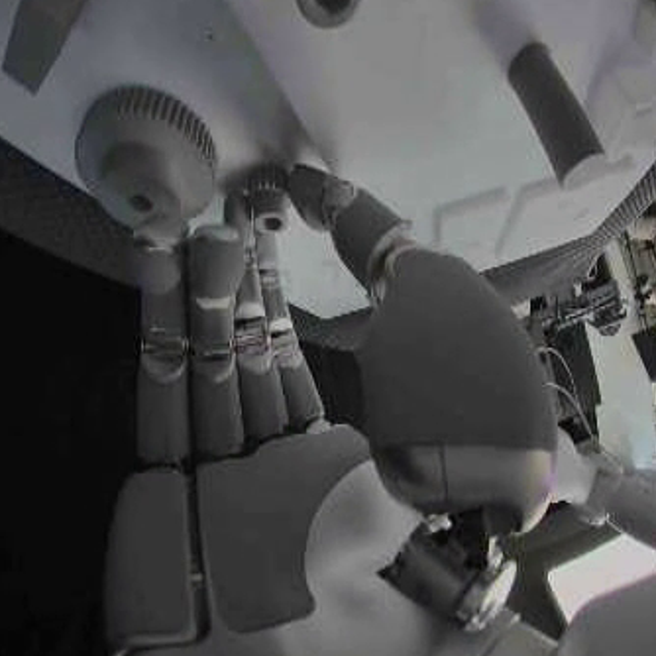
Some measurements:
Input: Depth-wise, which is further back, pixel (517, 293) or the toothed gear located at (148, 154)?
Output: pixel (517, 293)
Input: Would pixel (523, 207) be farther from the viewpoint than pixel (334, 112)?
Output: yes
Input: Say how far pixel (334, 112) is from the toothed gear located at (148, 154).
Output: 69 millimetres
Input: From this vantage point, how far off is pixel (109, 175)?
Output: 71 millimetres
Input: Please determine how far apart pixel (517, 293) and pixel (464, 248) are.
Output: 381 millimetres
Input: Depth estimate for pixel (197, 175), please.
Output: 91 millimetres
Input: What depth does the camera see pixel (177, 162) at?
Output: 82 millimetres
